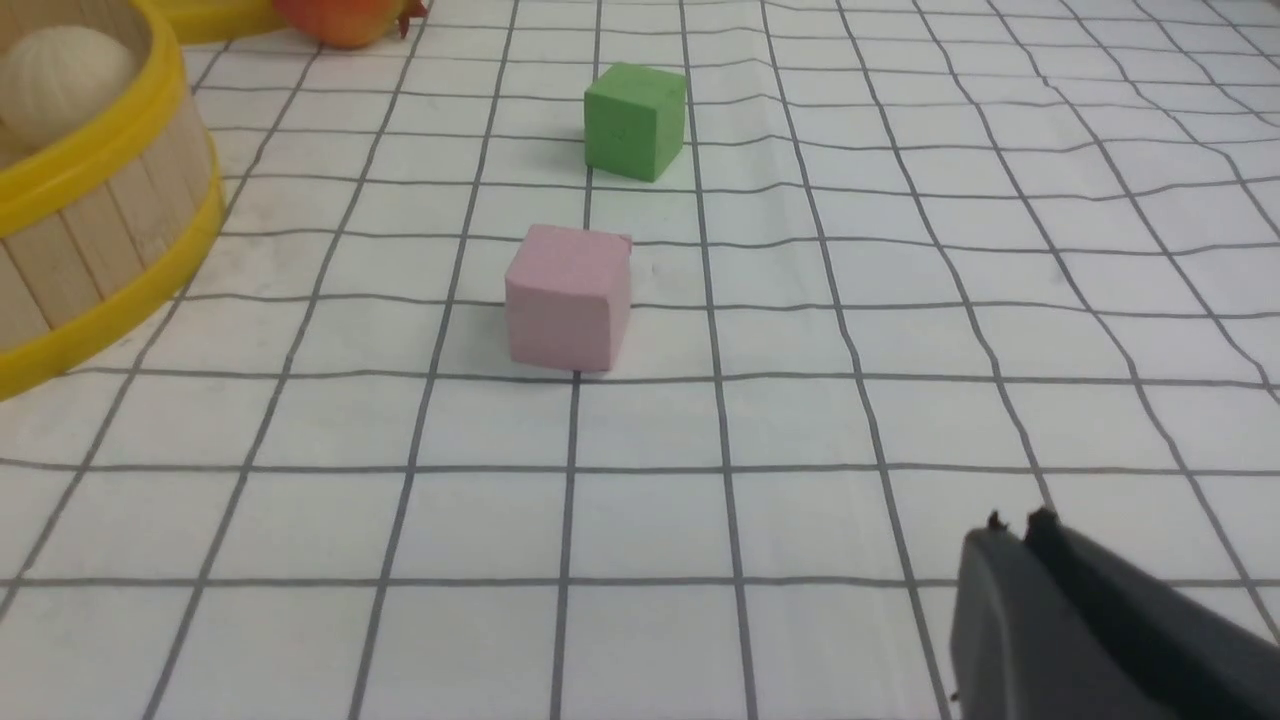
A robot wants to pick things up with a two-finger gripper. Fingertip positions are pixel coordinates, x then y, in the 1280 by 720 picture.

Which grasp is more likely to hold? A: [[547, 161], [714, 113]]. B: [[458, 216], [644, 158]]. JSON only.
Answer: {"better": "A", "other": "finger_hits_object"}

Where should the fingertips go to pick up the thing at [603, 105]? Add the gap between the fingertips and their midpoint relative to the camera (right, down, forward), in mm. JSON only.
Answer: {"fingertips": [[581, 124], [694, 153]], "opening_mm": 55, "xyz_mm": [-10, -106, 405]}

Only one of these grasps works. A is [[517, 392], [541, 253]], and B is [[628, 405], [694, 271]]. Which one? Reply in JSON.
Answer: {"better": "A", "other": "slips"}

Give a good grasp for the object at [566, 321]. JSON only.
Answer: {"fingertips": [[488, 311], [658, 328]]}

